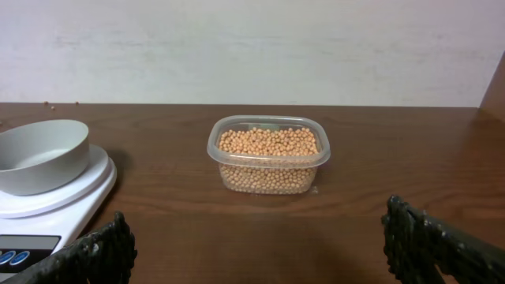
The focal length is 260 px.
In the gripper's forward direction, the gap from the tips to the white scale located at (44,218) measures 15.1 cm.
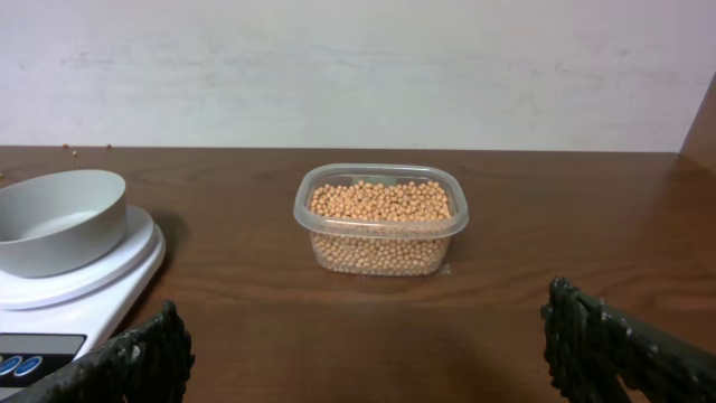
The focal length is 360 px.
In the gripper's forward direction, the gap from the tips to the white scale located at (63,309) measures 15.1 cm.
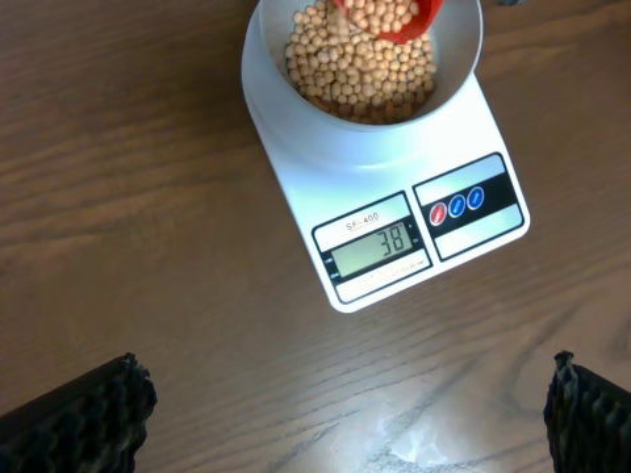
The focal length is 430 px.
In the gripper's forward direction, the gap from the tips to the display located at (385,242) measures 18.5 cm.
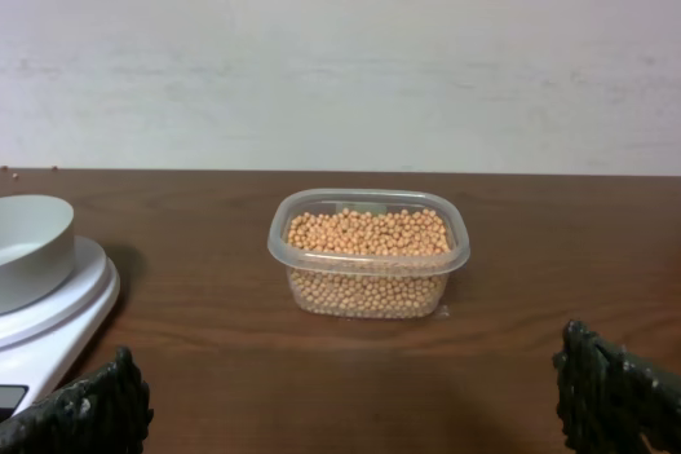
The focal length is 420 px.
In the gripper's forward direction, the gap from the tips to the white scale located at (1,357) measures 15.0 cm.
